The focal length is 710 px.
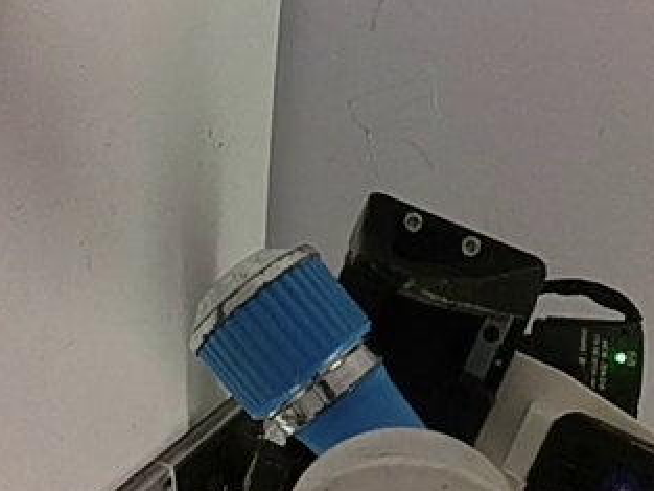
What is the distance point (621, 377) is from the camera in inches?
11.46

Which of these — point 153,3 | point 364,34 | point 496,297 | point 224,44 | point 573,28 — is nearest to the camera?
point 496,297

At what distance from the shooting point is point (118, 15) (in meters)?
0.510

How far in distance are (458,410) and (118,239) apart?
1.273 feet

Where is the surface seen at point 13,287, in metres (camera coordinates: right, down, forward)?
(-0.209, 0.031, 0.444)

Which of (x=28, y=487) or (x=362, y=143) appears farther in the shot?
(x=362, y=143)

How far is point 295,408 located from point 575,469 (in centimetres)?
10.5

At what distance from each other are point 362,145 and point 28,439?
0.518 metres

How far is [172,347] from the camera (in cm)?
66.6

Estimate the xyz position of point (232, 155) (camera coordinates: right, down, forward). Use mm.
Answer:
(-100, -94, 749)

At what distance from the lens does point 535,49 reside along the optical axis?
0.759 m

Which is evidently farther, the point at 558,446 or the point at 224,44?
the point at 224,44

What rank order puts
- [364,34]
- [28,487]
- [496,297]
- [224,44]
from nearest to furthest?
[496,297]
[28,487]
[224,44]
[364,34]

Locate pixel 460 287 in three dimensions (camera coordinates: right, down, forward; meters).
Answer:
(0.039, 0.012, 0.207)

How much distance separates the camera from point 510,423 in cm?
23.8

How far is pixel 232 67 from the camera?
2.347 ft

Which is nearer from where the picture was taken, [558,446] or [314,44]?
[558,446]

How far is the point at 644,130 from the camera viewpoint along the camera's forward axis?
73.6cm

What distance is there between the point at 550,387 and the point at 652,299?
60.1 centimetres

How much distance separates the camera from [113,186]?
0.546 meters

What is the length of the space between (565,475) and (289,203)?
67.7 centimetres

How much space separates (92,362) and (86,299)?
5.3cm

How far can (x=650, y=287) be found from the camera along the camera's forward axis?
76.2 centimetres
